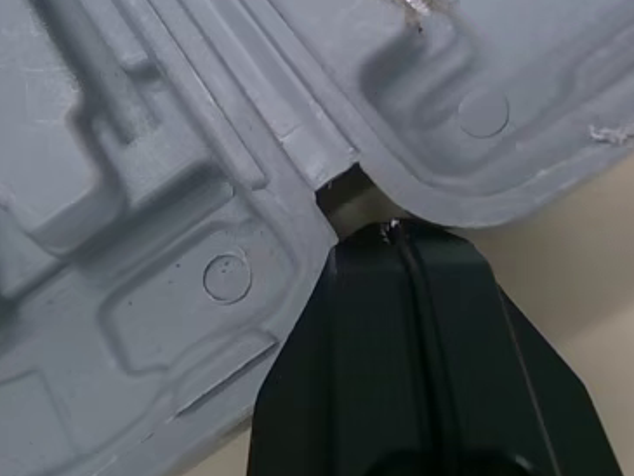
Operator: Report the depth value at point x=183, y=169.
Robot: 10.7 cm
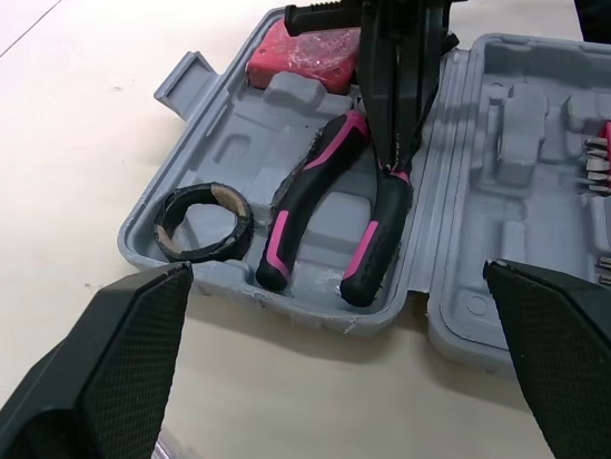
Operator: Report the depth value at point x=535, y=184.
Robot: 20.6 cm
